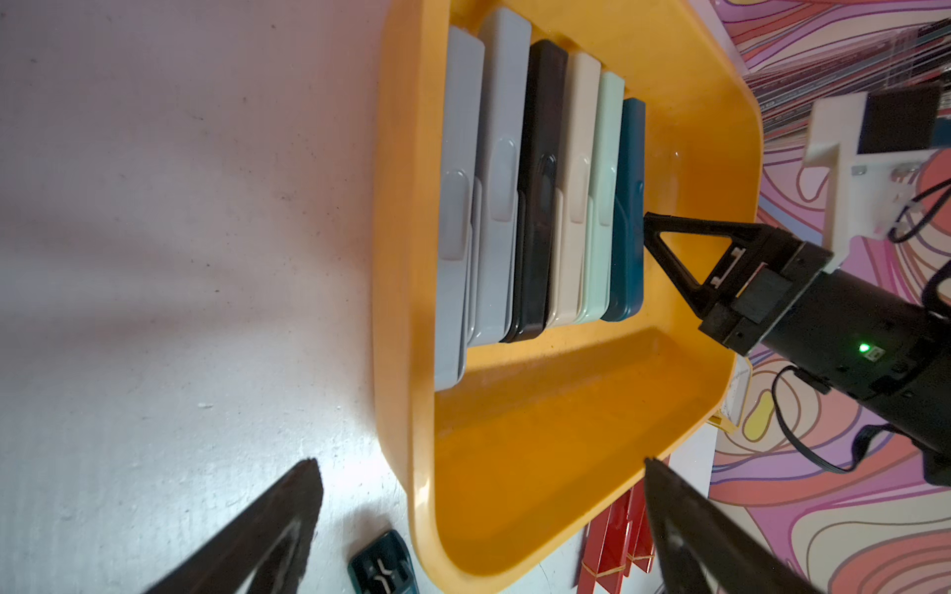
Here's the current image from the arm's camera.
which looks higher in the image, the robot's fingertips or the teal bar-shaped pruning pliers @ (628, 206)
the teal bar-shaped pruning pliers @ (628, 206)
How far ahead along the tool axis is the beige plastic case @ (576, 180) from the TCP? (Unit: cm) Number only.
12.8
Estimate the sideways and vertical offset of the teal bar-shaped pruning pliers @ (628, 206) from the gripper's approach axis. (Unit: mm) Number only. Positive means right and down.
[99, -37]
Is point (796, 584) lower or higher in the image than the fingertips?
lower
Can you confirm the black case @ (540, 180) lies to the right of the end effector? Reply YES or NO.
YES
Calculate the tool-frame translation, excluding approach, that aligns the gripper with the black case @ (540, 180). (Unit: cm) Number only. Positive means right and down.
[3.2, -5.9]
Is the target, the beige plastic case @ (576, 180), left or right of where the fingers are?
right
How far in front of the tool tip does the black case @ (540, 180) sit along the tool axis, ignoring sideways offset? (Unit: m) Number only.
0.110
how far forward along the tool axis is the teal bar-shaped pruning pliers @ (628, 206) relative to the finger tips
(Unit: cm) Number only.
15.4
